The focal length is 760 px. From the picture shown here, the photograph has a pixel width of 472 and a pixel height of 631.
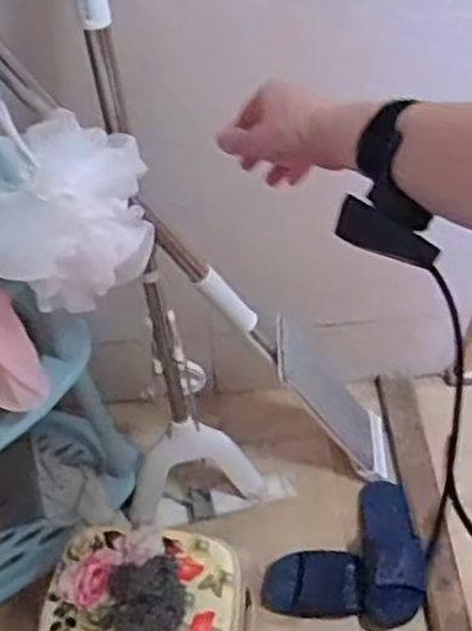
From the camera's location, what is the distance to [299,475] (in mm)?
1312

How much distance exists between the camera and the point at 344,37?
80.2 centimetres

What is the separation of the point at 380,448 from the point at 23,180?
0.887 meters

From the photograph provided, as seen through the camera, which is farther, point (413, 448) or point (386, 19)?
point (413, 448)

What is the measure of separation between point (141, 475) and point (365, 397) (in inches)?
16.54

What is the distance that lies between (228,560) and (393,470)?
0.427 meters

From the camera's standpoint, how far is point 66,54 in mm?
771

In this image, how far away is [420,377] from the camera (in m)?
1.414

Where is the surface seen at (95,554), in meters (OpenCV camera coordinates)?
(-0.178, 0.305, 0.988)

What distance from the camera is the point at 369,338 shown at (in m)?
1.327

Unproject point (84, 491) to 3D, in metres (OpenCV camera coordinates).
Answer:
(-0.240, 0.279, 1.230)

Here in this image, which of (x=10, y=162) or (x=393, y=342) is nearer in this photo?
(x=10, y=162)

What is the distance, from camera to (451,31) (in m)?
0.794

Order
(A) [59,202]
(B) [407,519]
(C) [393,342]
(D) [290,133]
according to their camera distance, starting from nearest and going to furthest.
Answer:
1. (D) [290,133]
2. (A) [59,202]
3. (B) [407,519]
4. (C) [393,342]

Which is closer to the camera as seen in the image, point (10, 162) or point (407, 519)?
point (10, 162)

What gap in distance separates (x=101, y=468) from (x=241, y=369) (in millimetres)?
293

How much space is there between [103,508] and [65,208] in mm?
690

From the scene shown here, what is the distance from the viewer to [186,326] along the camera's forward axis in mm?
1276

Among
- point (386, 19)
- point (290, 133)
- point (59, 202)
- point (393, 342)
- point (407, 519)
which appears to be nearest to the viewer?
point (290, 133)

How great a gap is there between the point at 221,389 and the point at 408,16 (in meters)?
0.783

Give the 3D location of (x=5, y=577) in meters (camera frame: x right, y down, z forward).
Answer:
(-0.344, 0.393, 1.173)

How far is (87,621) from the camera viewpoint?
94.2cm

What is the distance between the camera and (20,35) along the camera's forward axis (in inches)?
29.76
